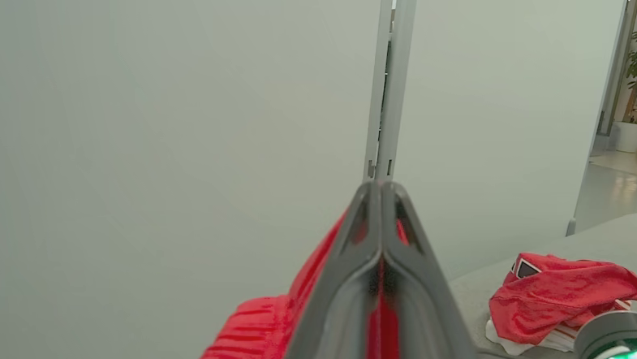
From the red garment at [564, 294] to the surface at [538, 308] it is 0.035 meters.
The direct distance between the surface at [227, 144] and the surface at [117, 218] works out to 0.173 meters.
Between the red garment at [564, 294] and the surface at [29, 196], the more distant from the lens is the surface at [29, 196].
